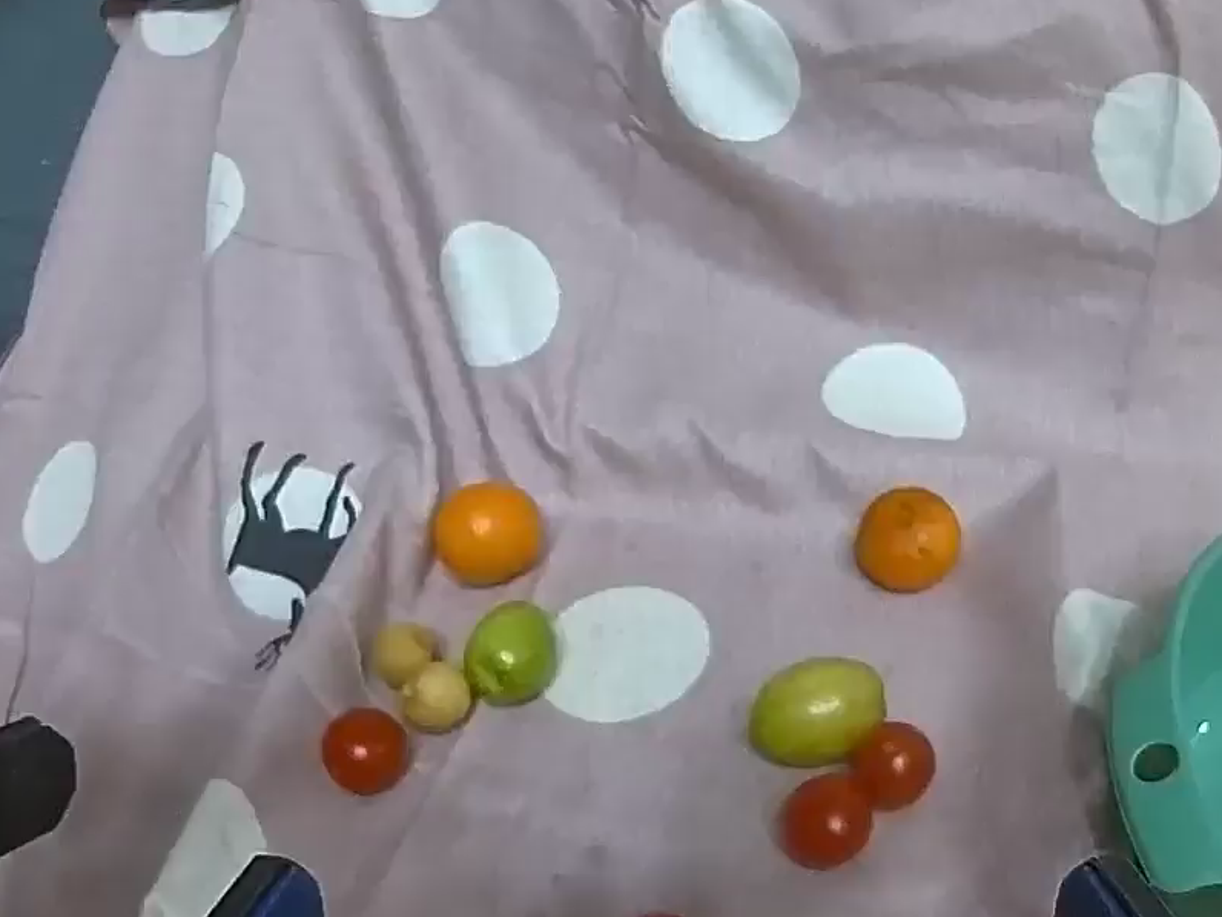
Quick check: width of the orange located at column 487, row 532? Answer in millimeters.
48 mm
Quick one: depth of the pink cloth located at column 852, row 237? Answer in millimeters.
402 mm
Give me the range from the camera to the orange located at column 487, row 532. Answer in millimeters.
373 mm
